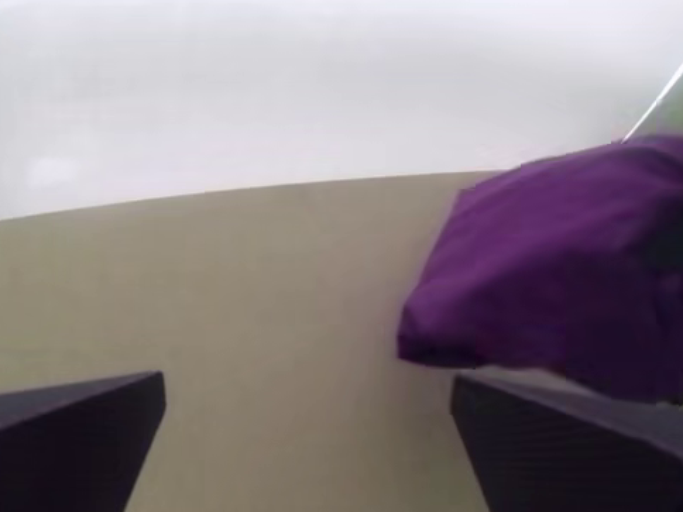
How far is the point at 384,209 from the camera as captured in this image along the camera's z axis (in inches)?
21.90

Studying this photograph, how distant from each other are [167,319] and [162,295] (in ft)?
0.077

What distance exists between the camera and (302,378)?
0.410 meters

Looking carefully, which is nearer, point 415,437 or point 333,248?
point 415,437

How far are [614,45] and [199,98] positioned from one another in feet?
2.328

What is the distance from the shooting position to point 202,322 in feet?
1.337

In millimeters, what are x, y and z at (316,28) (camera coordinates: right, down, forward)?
(-25, -256, 506)

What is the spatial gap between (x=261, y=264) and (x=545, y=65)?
573 millimetres

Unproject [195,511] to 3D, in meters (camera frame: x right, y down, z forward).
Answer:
(-0.107, 0.192, 0.318)

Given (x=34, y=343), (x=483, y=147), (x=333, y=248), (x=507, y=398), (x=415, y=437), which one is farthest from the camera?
(x=483, y=147)

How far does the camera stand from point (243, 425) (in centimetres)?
36.9

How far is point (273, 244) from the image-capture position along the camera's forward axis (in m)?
0.478

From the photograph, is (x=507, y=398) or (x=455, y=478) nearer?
(x=507, y=398)

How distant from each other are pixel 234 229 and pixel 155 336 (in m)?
0.139

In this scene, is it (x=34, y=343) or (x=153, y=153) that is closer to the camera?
(x=34, y=343)

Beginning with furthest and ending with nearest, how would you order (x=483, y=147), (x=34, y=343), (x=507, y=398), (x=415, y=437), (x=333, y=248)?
1. (x=483, y=147)
2. (x=333, y=248)
3. (x=415, y=437)
4. (x=34, y=343)
5. (x=507, y=398)

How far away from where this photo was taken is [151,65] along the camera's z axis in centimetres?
46.0

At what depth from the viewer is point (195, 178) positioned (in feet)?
2.065

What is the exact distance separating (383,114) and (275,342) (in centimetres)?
39.0

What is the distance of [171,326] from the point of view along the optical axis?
39.6 cm

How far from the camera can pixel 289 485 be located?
0.353 m

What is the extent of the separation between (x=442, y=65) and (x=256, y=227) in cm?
35.7

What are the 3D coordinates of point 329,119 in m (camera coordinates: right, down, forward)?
(-0.015, -0.184, 0.639)
